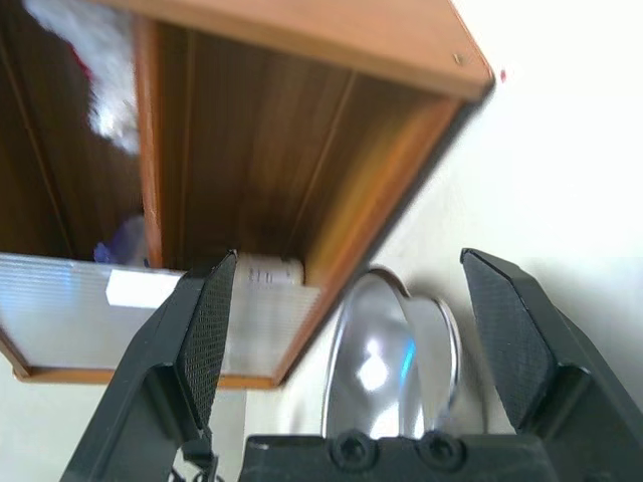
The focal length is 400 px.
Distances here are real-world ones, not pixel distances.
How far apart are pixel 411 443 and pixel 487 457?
0.46 inches

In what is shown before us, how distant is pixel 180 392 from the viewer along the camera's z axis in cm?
7.0

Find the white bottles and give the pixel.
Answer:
(268, 271)

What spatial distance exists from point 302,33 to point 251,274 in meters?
0.355

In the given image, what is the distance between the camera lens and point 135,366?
0.221ft

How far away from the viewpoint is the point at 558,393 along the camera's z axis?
0.072 m

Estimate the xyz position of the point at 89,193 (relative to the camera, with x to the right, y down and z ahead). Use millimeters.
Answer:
(-284, -59, 494)

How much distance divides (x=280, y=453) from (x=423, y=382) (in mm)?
94

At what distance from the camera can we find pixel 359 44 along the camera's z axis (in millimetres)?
178

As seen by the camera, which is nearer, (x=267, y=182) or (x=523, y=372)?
(x=523, y=372)

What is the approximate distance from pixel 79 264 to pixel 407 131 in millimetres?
268

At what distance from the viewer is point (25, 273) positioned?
323mm

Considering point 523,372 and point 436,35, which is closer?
point 523,372

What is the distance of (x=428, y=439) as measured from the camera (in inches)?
2.55

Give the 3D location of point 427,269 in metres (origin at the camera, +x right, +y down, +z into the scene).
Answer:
(0.066, 0.017, 0.234)

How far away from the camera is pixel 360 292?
0.229 meters

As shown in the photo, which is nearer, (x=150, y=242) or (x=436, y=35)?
(x=436, y=35)

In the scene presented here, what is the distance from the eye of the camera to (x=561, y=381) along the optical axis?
70mm
